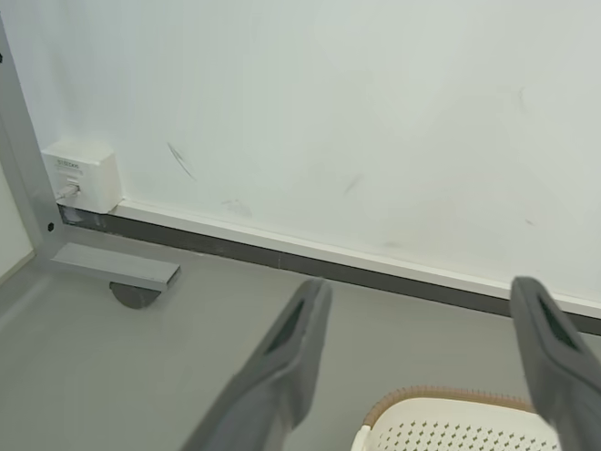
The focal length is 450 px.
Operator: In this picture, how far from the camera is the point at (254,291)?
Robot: 76.2 cm
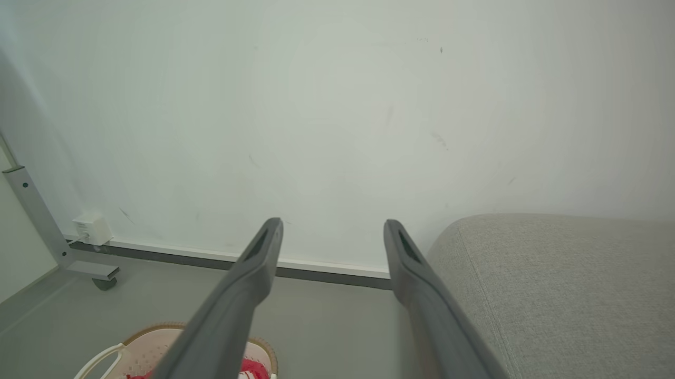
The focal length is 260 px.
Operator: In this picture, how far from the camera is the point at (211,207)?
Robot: 71.3 cm
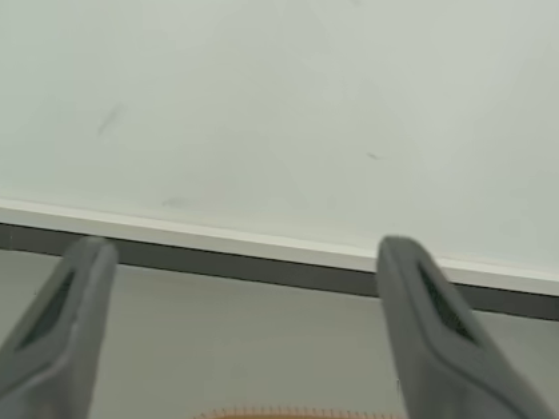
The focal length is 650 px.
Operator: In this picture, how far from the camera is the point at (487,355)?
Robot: 8.0 cm
